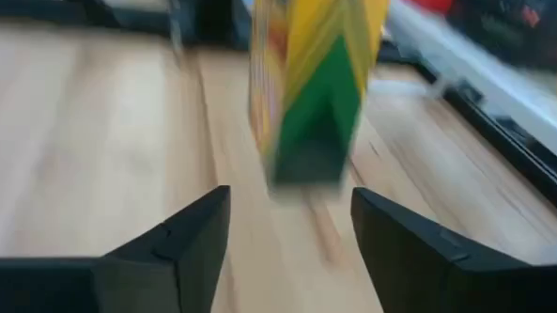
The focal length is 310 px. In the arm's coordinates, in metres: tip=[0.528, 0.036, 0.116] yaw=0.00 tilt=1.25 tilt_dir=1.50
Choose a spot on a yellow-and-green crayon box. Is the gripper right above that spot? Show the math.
Yellow-and-green crayon box: at (319, 12)
Spot straight below the gripper: (297, 197)
Gap right in the image ≈ -0.008 m, after correcting for the viewing angle (in raw pixels, the point is right of the landing spot)
Gap up in the image ≈ 0.011 m
Image right, in the arm's axes = (cos(yaw), sin(yaw)) = (cos(0.00), sin(0.00)) = (1.000, 0.000)
Image up, in the arm's axes = (-sin(yaw), cos(yaw)) = (0.000, 1.000)
Move = gap right × image right + gap up × image up = -0.008 × (1.000, 0.000) + 0.011 × (0.000, 1.000) = (-0.008, 0.011) m
New position = tip + move = (0.528, 0.036) + (-0.008, 0.011) = (0.520, 0.047) m
Length of the move = √((-0.008)² + 0.011²) = 0.014 m
Lined up (within 0.02 m)? 0.014 < 0.02, so yes
